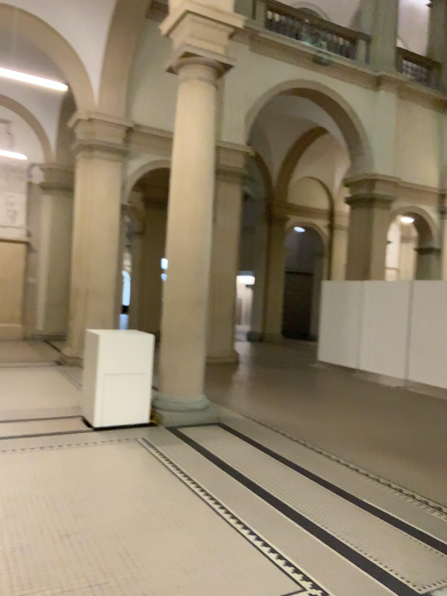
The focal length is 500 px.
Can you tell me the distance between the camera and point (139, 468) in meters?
4.09

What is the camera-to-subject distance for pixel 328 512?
136 inches

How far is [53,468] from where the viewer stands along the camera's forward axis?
4.00 meters

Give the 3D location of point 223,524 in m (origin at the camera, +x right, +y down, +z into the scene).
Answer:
(-0.01, 1.46, 3.21)

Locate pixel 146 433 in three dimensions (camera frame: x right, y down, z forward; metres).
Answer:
(-0.78, 1.37, 4.99)

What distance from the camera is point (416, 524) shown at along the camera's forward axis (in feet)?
11.0

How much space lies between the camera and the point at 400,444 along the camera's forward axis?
498 centimetres

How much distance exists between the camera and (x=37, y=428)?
190 inches

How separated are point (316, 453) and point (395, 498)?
100 centimetres

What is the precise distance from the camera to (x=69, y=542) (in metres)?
2.88

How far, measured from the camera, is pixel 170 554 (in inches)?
111

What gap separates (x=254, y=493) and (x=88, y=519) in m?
1.20

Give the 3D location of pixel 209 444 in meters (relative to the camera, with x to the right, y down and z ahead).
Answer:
(-0.14, 1.41, 4.75)

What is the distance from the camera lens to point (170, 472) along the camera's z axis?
4.02m
